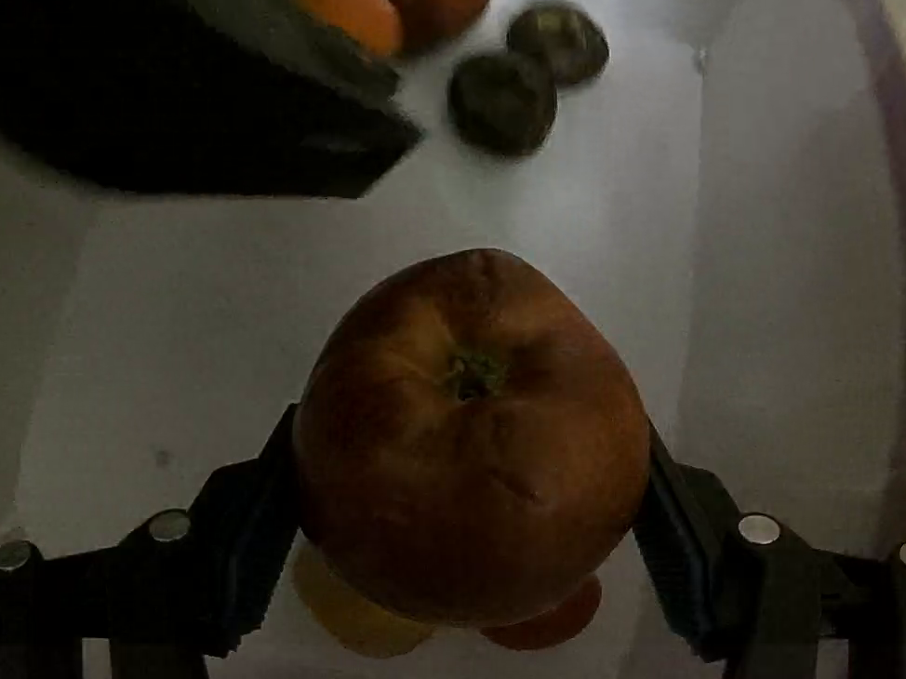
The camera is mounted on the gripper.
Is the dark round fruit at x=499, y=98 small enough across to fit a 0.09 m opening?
Yes.
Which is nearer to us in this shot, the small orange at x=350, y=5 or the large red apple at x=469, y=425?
The large red apple.
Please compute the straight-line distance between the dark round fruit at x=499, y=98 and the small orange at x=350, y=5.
0.070 m.
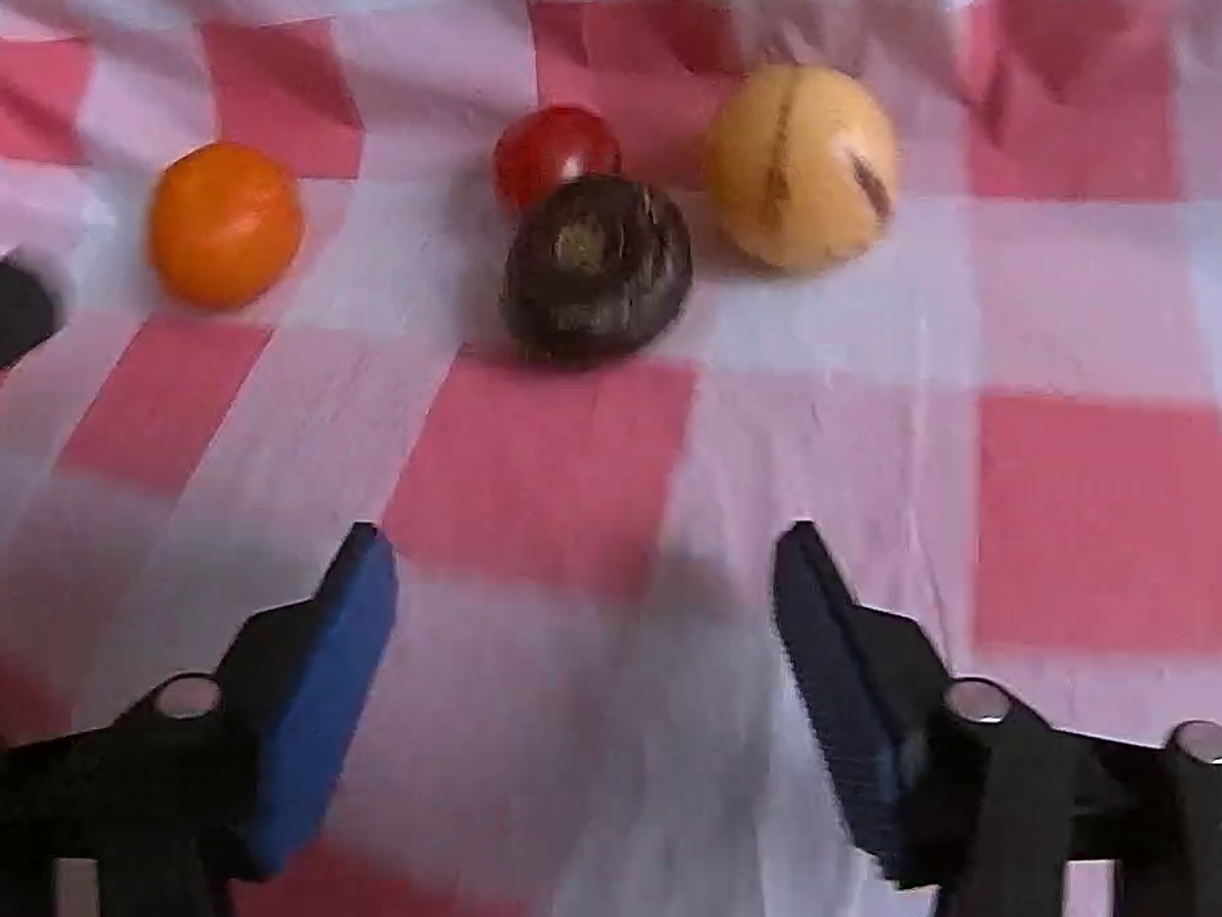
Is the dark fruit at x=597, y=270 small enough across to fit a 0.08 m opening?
Yes.
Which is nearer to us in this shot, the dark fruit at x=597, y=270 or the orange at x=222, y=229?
The dark fruit.
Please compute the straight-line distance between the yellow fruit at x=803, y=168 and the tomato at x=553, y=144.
0.062 m.
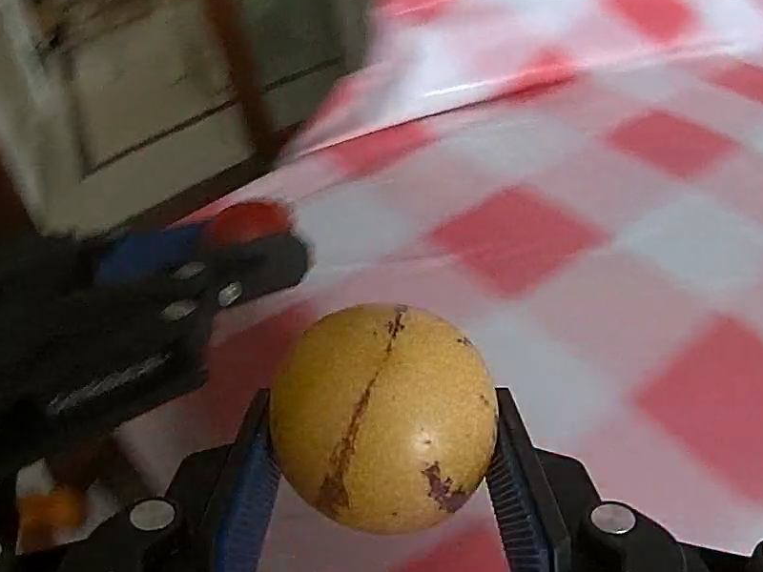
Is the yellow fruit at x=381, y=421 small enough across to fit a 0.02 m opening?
No.
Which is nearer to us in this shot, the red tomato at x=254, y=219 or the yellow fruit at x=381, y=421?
The yellow fruit.
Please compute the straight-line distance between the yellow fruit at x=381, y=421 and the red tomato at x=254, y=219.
0.121 m.
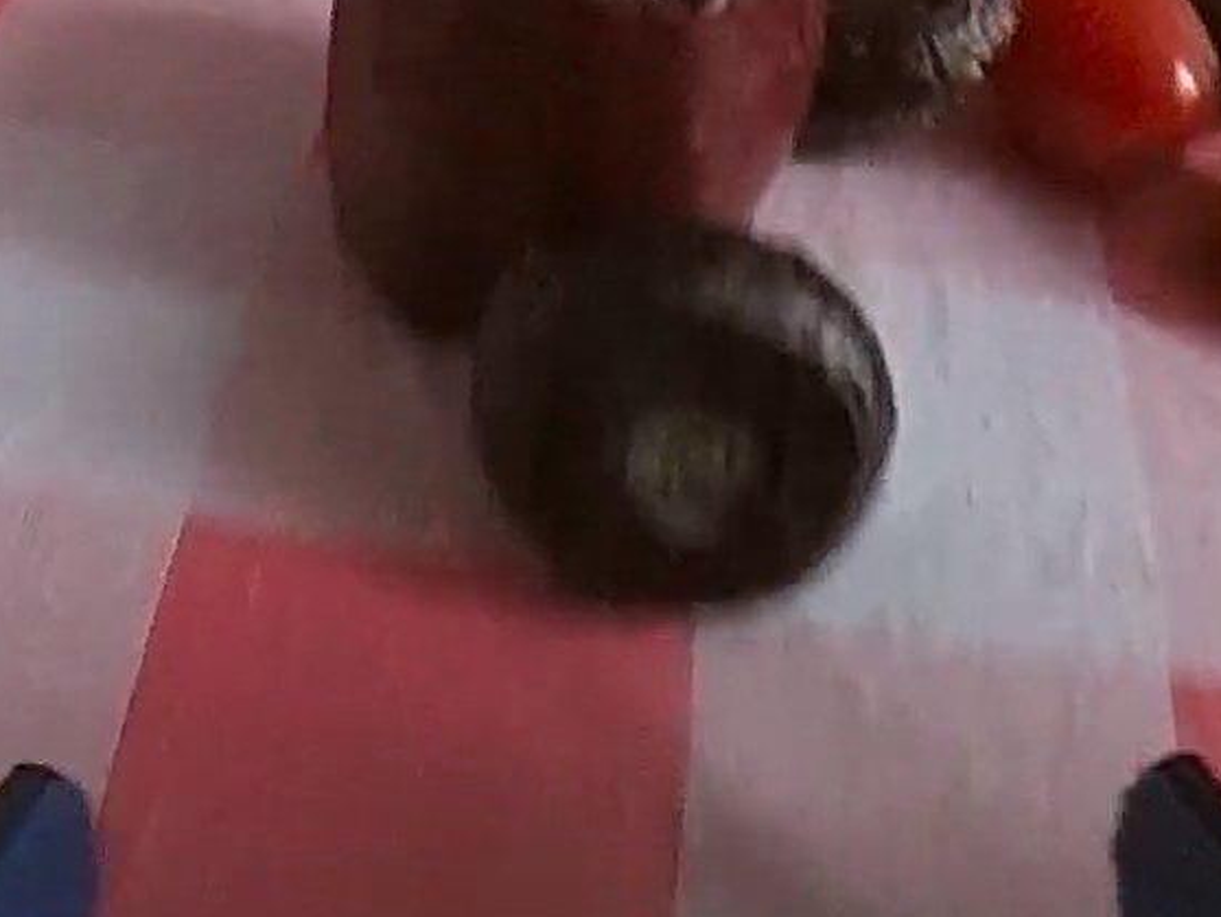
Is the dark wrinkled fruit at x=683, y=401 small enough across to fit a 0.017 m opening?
No.
